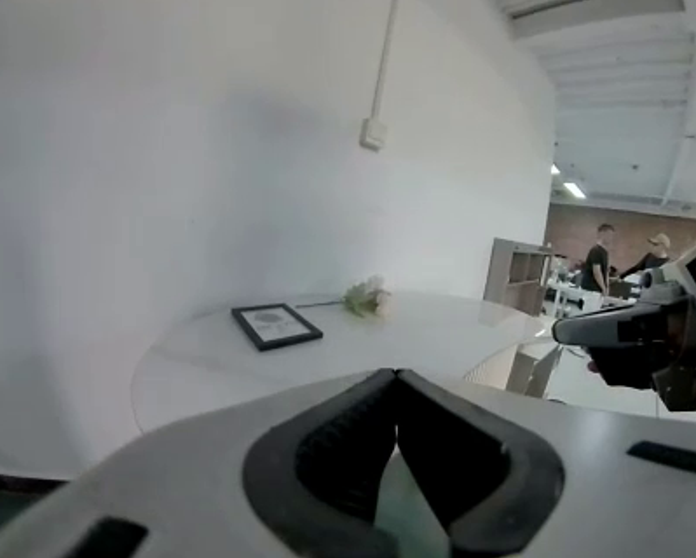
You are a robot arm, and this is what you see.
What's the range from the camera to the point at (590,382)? 200.7 cm.
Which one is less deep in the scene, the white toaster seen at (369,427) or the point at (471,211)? Not in the image.
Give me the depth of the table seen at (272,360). 51.7 cm.
